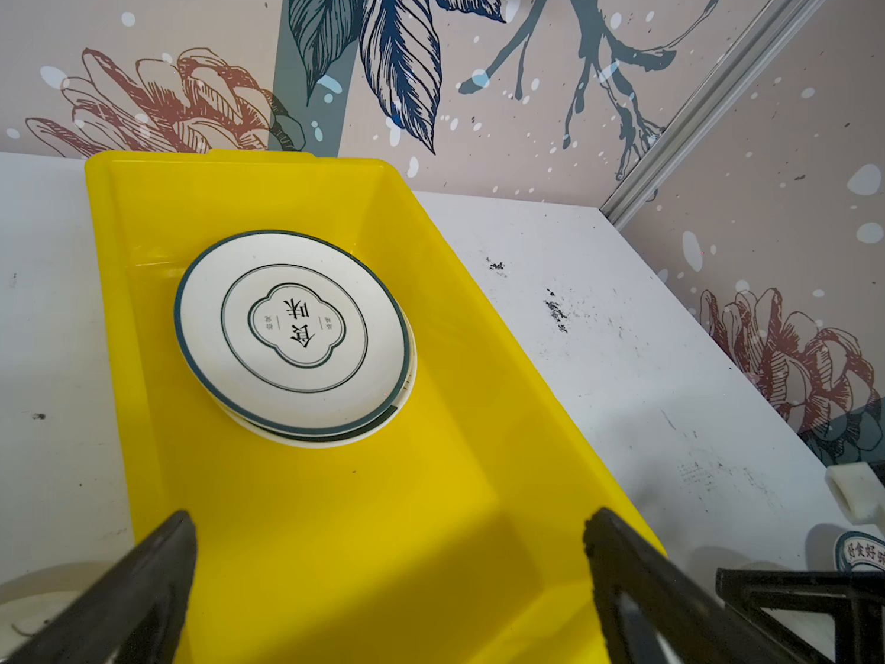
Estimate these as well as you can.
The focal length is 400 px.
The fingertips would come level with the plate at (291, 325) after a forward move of 8 inches.
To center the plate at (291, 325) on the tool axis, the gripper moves 3 inches left and 3 inches down.
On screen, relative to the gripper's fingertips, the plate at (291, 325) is higher.
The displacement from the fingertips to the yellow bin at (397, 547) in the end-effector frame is 0 inches right, 7 inches down and 4 inches forward.
